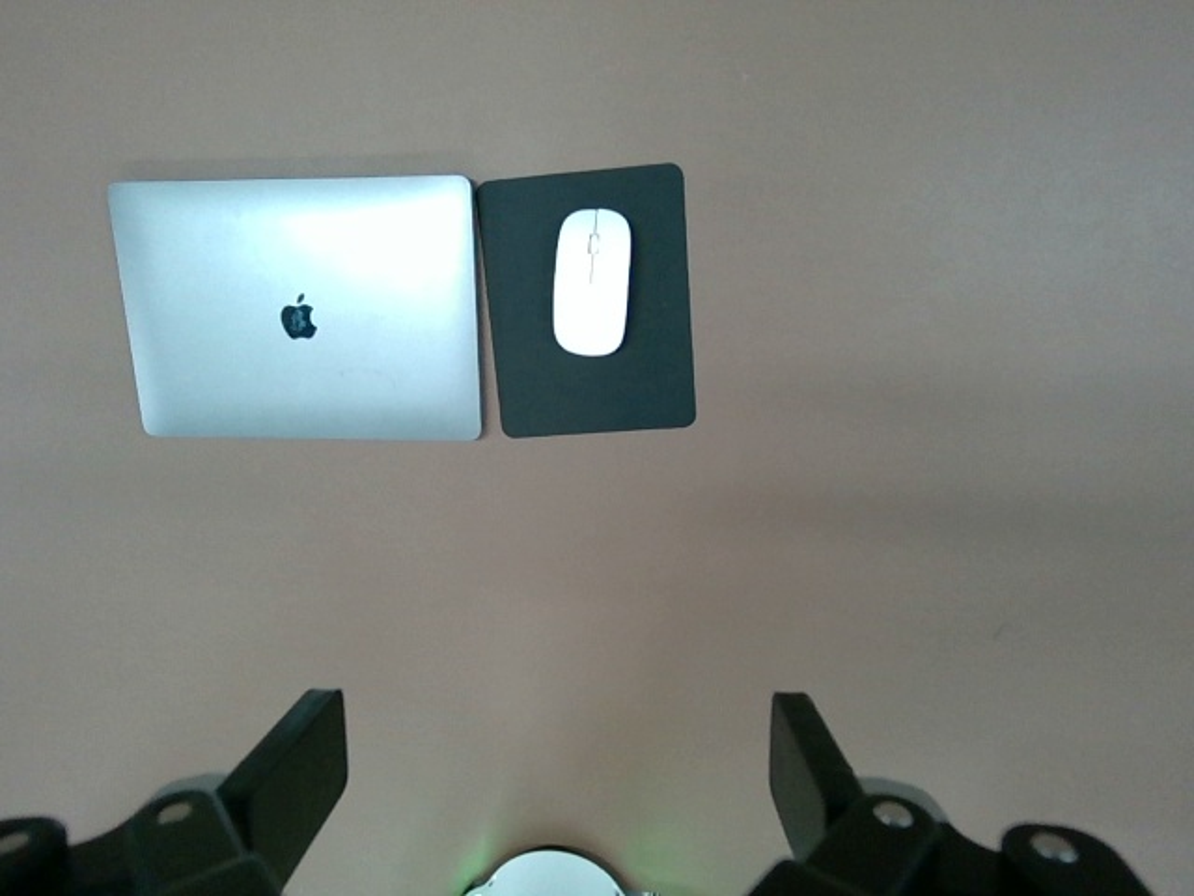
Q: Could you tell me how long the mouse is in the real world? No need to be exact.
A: 4 in
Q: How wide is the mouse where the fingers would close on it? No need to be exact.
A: 2 in
